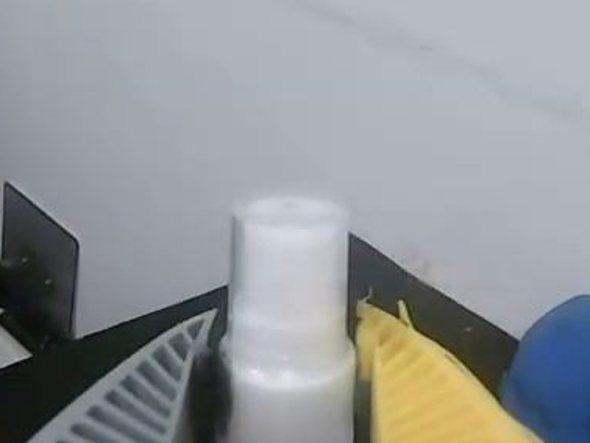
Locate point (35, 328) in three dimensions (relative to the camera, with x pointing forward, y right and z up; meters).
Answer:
(1.591, -0.570, -0.234)

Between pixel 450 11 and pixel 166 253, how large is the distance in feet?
2.148

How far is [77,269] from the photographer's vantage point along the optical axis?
1405mm

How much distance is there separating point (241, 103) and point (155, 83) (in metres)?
0.209

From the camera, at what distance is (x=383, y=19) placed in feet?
2.429

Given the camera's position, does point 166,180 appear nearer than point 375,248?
No

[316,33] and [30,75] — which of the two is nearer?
[316,33]

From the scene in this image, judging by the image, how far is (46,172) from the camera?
142.8 cm

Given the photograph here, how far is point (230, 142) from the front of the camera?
3.219 ft

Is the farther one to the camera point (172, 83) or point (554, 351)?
point (172, 83)

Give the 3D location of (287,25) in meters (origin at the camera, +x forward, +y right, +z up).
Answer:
(0.849, -0.009, 0.236)

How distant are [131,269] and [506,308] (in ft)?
2.413

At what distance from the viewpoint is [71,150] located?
4.373 feet

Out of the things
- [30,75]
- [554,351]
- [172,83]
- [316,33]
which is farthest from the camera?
[30,75]

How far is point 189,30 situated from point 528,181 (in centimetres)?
55.0

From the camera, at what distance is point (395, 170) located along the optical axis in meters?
0.773

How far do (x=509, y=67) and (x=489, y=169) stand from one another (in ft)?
0.326

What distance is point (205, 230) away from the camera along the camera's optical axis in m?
1.069

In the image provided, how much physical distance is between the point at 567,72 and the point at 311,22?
1.049 ft

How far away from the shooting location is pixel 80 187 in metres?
1.334

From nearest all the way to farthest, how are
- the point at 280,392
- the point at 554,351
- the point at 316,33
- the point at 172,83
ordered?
the point at 280,392 < the point at 554,351 < the point at 316,33 < the point at 172,83

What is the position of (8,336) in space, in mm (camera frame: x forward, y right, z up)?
(1571, -620, -248)

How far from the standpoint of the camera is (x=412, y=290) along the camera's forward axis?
2.532 feet
